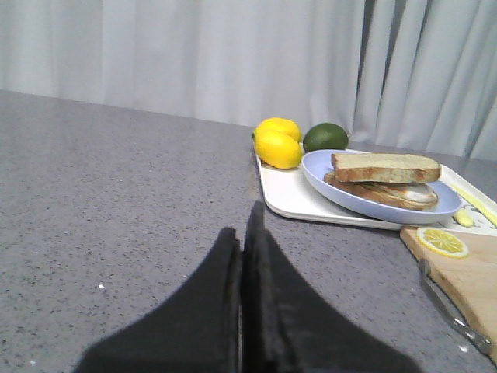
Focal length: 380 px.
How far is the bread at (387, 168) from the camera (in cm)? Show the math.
True span ≈ 13.8 cm
Edge pixels: (333, 167), (440, 169)
Apparent span = √((440 − 333)² + (169 − 167)²) = 107 px
Distance from the camera = focal length × true span ÷ apparent span = 380 × 13.8 ÷ 107 = 49.0 cm
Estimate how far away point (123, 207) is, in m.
0.444
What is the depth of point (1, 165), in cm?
48.5
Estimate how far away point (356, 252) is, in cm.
43.7
